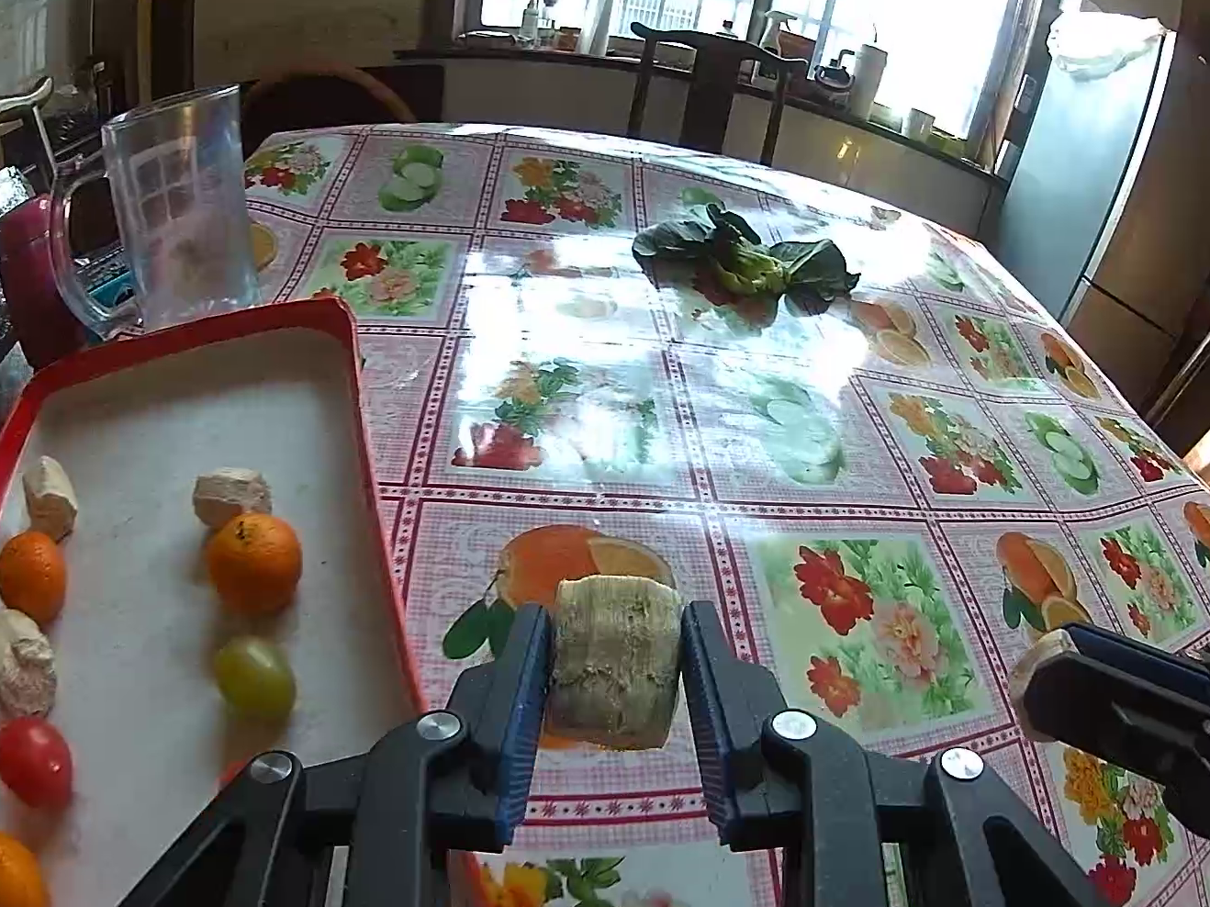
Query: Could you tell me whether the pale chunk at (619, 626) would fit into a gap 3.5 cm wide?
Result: Yes.
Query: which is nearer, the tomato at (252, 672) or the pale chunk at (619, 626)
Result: The pale chunk.
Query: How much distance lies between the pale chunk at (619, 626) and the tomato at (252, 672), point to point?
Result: 114 mm.
